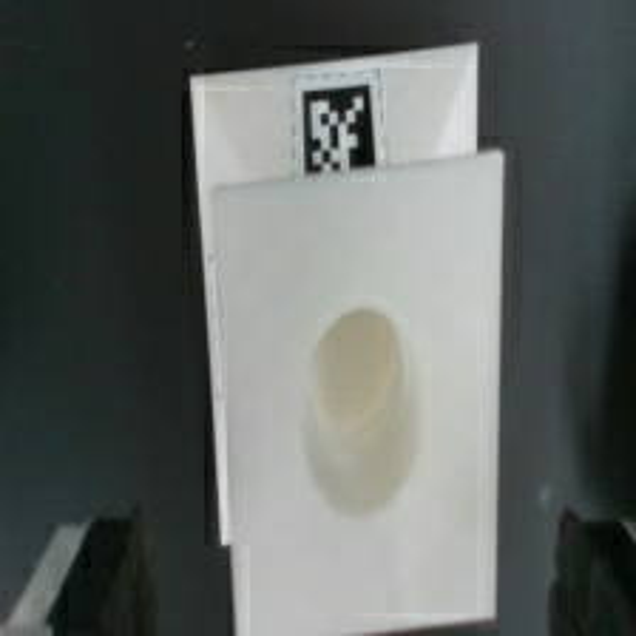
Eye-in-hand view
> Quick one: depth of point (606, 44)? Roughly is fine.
~15 cm.
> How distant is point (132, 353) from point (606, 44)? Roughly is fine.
~17 cm.
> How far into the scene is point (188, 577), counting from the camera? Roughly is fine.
~16 cm.
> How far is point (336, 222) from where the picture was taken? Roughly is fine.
~9 cm.
